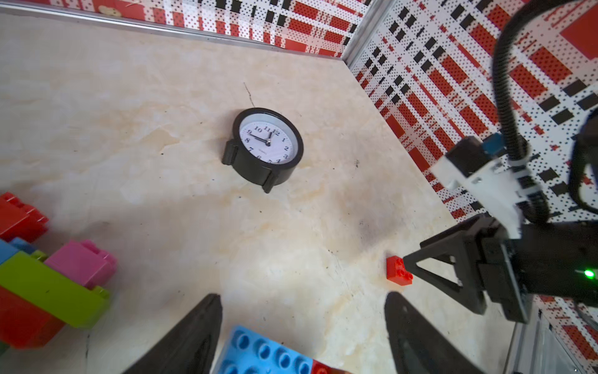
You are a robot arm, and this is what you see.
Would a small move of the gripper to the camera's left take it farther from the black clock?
No
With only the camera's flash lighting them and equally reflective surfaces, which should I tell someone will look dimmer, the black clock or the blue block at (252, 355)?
The black clock
